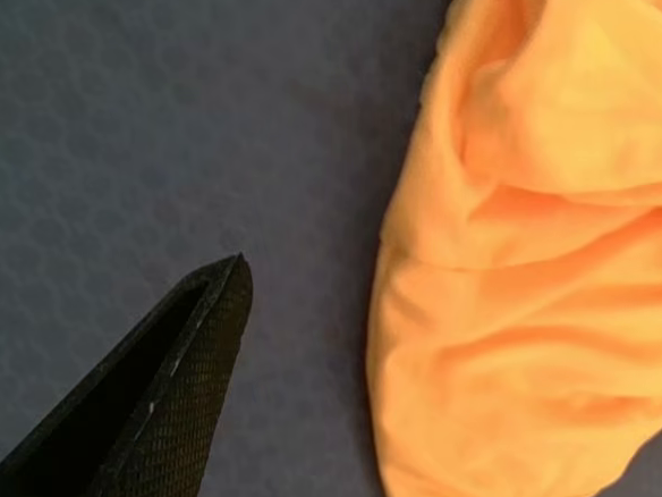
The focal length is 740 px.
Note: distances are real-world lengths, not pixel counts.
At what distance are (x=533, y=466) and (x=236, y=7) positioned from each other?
0.158m

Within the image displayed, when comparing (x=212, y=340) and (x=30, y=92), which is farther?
(x=30, y=92)

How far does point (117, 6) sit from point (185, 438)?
0.116m

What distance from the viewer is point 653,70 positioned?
21.7 cm

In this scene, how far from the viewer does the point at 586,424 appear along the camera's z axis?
0.234m

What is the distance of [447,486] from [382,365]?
4.5 cm

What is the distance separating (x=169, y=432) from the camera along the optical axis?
0.307ft

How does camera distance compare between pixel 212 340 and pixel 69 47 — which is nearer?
pixel 212 340

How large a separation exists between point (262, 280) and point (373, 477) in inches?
2.86

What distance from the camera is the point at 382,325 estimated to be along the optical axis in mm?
207

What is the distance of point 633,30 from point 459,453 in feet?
0.449

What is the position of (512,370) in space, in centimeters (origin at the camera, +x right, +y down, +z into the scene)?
(5.7, 3.8, 22.5)

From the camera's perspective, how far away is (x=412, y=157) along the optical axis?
0.673ft

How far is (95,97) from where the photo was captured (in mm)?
180

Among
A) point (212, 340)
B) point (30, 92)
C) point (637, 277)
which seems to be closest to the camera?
point (212, 340)

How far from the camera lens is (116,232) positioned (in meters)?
0.183

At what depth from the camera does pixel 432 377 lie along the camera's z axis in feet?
0.705

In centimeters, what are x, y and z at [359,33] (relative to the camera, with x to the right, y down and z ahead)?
(0.9, -5.7, 20.6)

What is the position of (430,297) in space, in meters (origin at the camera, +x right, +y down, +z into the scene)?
(0.028, 0.014, 0.207)

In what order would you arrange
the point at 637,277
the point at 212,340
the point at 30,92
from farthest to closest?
1. the point at 637,277
2. the point at 30,92
3. the point at 212,340

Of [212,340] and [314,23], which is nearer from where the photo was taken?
[212,340]

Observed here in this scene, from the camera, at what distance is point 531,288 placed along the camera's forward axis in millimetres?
221
